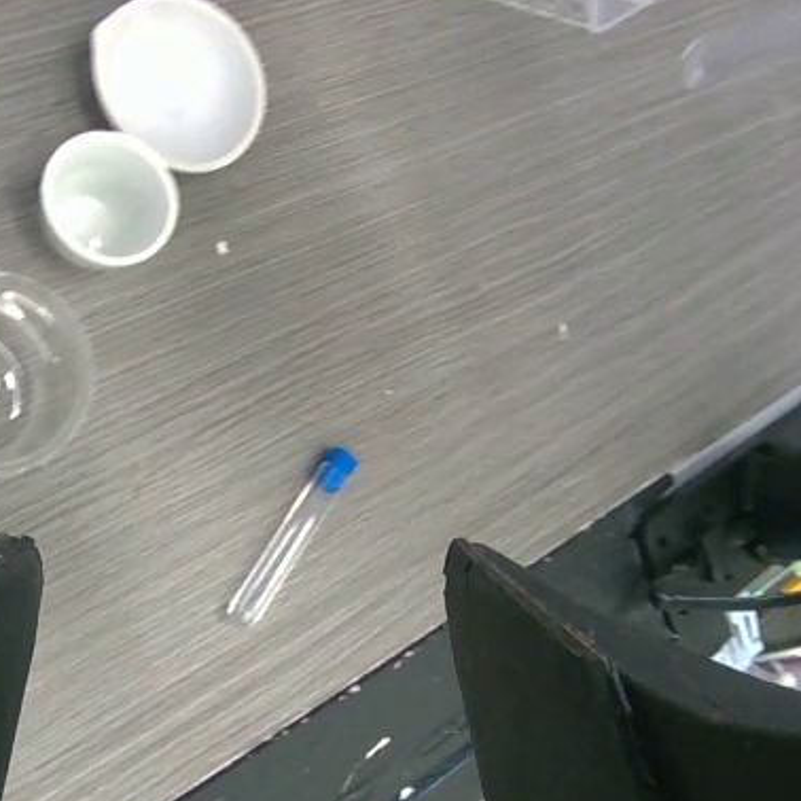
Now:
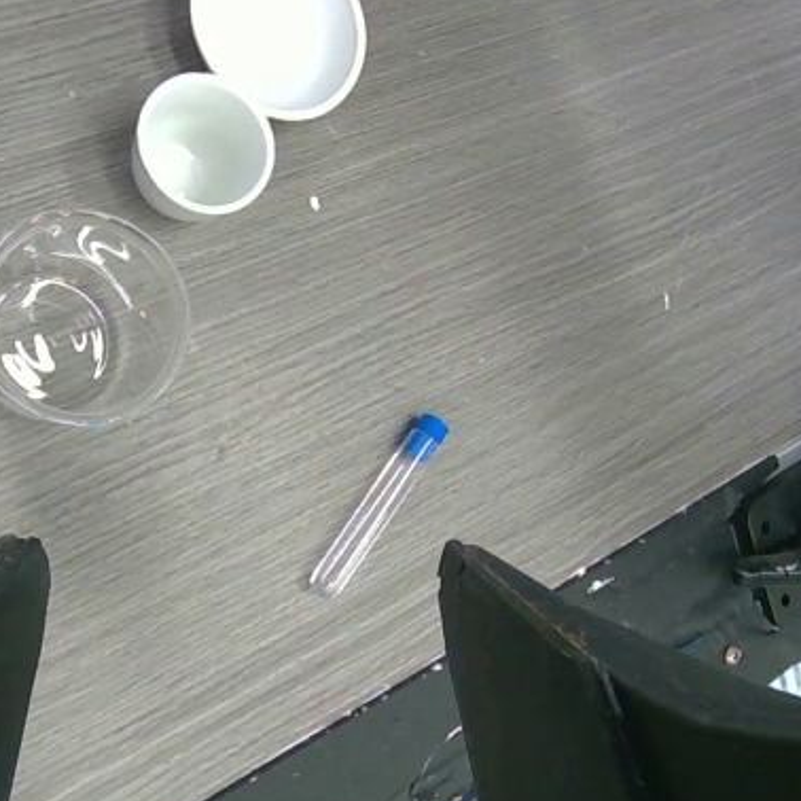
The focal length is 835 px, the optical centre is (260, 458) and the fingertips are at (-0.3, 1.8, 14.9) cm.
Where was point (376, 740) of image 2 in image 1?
[297, 763]
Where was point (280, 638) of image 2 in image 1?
[200, 668]
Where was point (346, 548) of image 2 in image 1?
[262, 578]
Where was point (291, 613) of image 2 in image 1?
[210, 643]
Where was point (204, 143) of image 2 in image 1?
[109, 196]
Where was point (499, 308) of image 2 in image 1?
[403, 342]
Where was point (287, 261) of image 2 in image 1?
[197, 304]
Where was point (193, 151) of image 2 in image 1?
[99, 204]
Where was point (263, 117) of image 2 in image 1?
[165, 171]
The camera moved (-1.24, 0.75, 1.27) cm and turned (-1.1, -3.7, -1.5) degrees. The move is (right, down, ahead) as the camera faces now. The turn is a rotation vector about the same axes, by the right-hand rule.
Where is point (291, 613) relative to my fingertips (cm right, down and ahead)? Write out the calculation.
In image 1: (210, 643)
Lens distortion: small
Corrected for the turn = (210, 643) rotated by (1.1, 3.7, 1.5) degrees = (259, 625)
Disparity in x = 259 - 291 = -32 px
Pixels from centre = 259 - 260 = -1 px
Depth = (focal length * move right - pixels from centre * move ahead) / disparity = (835 * (-1.24) - (-1) * 1.27) / (-32) = (-1035.4 - (-1.27)) / (-32) = -1034.13 / (-32) = 32.3 cm
Right of the camera = (x - centre x) * depth / focal length = (291 - 260) * 32.3 / 835 = 1.2 cm
Down from the camera = (y - centre y) * depth / focal length = (613 - 458) * 32.3 / 835 = 6.0 cm
From the fingertips = (right, down, depth) - fingertips = (1.2, 6.0, 32.3) - (-0.3, 1.8, 14.9) = (1.5, 4.2, 17.4) cm
Between the fingers? no
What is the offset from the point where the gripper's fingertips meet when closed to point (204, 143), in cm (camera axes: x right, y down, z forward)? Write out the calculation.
In image 1: (109, 196)
Lens distortion: small
Corrected for the turn = (109, 196) rotated by (1.1, 3.7, 1.5) degrees = (170, 178)
Disparity in y = 178 - 143 = 35 px
Pixels from centre = 178 - 458 = -280 px
Depth = (focal length * move down - pixels from centre * move ahead) / disparity = (835 * 0.75 - (-280) * 1.27) / 35 = (626.25 - (-355.6)) / 35 = 981.85 / 35 = 28.1 cm
Right of the camera = (x - centre x) * depth / focal length = (204 - 260) * 28.1 / 835 = -1.9 cm
Down from the camera = (y - centre y) * depth / focal length = (143 - 458) * 28.1 / 835 = -10.6 cm
From the fingertips = (right, down, depth) - fingertips = (-1.9, -10.6, 28.1) - (-0.3, 1.8, 14.9) = (-1.6, -12.4, 13.2) cm
Between the fingers? no
